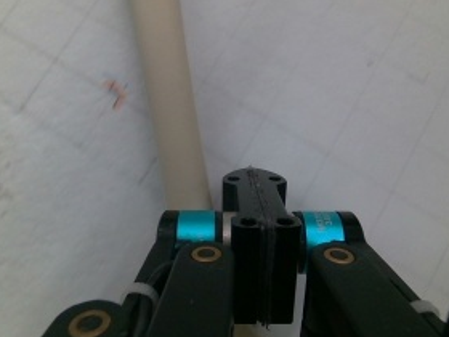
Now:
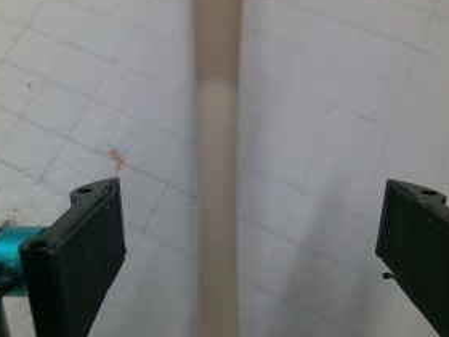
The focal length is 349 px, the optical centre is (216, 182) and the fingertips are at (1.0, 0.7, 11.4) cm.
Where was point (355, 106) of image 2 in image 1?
[404, 61]
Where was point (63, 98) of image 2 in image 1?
[53, 11]
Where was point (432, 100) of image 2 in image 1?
out of view
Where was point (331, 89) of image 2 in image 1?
[379, 37]
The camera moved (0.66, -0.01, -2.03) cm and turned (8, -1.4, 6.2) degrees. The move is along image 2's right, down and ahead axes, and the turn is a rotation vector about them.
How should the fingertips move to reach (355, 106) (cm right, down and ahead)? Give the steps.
In image 1: (404, 61)
Lens distortion: small
With the camera's turn undone = (404, 61) rotated by (-8, 1.4, -6.2) degrees = (396, 93)
Shift in x = 396 − 355 = 41 px
Pixels from centre = 396 − 216 = 180 px
Depth = (focal length × move right − pixels from centre × move ahead) ÷ shift = (349 × 0.66 − 180 × (-2.03)) ÷ 41 = (230.34 − (-365.4)) ÷ 41 = 595.74 ÷ 41 = 14.5 cm
Right of the camera = (x − centre x) × depth ÷ focal length = (355 − 216) × 14.5 ÷ 349 = 5.8 cm
Down from the camera = (y − centre y) × depth ÷ focal length = (106 − 182) × 14.5 ÷ 349 = -3.2 cm
Offset = (right, down, depth) − fingertips = (5.8, -3.2, 14.5) − (1.0, 0.7, 11.4) = (4.8, -3.9, 3.1) cm
Between the fingers? no
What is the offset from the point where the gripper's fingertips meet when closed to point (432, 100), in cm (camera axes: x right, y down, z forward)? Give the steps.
In image 1: out of view, so can't triangulate
Depth by eye ≈ 14.3 cm
Right of the camera = (x − centre x) × depth ÷ focal length = (432 − 216) × 14.3 ÷ 349 = 8.9 cm
Down from the camera = (y − centre y) × depth ÷ focal length = (100 − 182) × 14.3 ÷ 349 = -3.4 cm
Offset = (right, down, depth) − fingertips = (8.9, -3.4, 14.3) − (1.0, 0.7, 11.4) = (7.9, -4.1, 2.9) cm
Between the fingers? no
